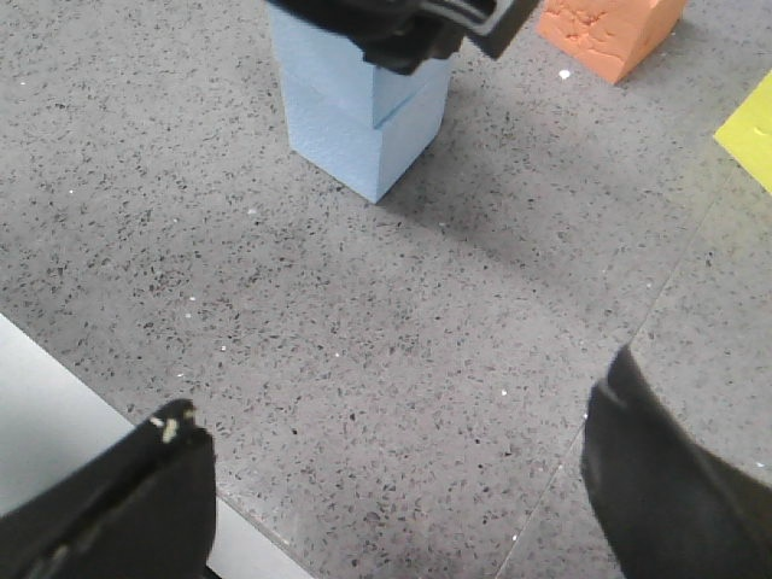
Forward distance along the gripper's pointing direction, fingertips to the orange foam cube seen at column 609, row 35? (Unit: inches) Approximately 10.3in.
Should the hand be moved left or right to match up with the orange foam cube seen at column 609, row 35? Right.
